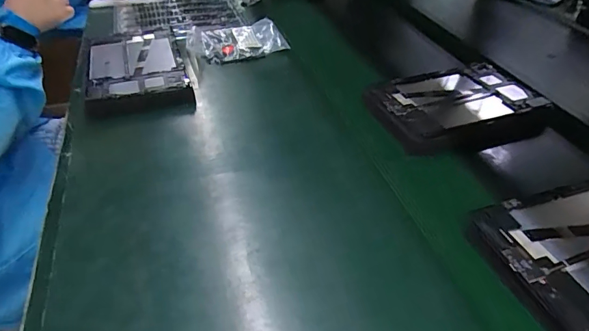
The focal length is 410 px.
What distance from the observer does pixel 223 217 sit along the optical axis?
1.470 feet

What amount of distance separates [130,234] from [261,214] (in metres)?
0.14

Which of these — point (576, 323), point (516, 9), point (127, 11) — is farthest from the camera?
point (516, 9)

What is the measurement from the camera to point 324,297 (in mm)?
379

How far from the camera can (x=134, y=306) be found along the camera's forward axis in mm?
368

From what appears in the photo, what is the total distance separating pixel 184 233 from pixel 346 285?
0.17 m

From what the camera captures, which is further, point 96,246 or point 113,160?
point 113,160

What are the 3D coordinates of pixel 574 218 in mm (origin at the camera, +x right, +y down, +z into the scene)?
(289, 55, 423)

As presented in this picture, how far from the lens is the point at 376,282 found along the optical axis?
394 mm

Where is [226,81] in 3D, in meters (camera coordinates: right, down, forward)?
(-0.110, -0.136, 0.663)

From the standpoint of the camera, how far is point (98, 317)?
35.8 cm

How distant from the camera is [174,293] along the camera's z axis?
14.89 inches

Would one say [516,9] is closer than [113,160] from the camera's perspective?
No

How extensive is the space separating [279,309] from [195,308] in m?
0.07

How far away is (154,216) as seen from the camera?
1.465 feet

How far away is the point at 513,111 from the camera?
576 millimetres

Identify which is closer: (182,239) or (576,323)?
(576,323)

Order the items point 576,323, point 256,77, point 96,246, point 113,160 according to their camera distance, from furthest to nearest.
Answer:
point 256,77 → point 113,160 → point 96,246 → point 576,323

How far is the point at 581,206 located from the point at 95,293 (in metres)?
0.50

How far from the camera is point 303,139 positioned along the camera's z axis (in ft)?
1.80

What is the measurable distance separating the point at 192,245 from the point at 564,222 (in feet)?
1.25

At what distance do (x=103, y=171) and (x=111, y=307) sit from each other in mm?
197

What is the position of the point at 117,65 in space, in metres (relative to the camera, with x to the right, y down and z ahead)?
(-0.279, -0.157, 0.644)
